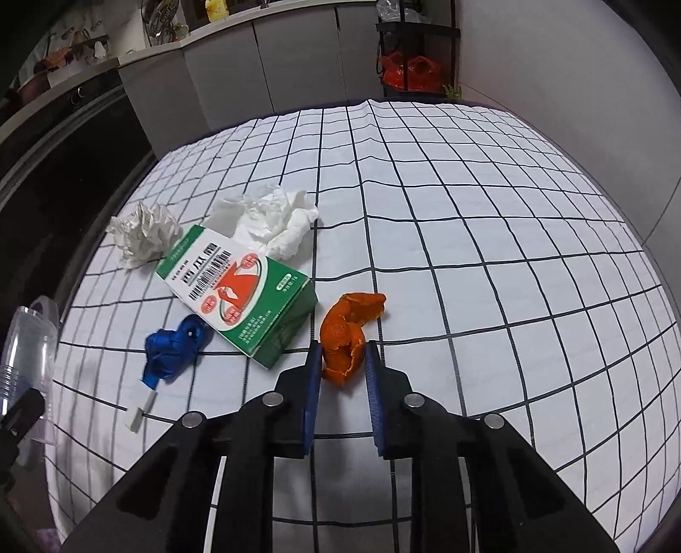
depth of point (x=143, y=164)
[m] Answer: 0.602 metres
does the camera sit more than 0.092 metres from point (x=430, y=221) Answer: yep
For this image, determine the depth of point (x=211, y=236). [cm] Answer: 16.4 centimetres
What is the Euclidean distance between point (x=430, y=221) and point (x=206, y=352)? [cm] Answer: 18.3 centimetres
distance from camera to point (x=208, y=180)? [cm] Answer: 27.4 centimetres
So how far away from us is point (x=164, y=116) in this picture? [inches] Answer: 25.9 inches
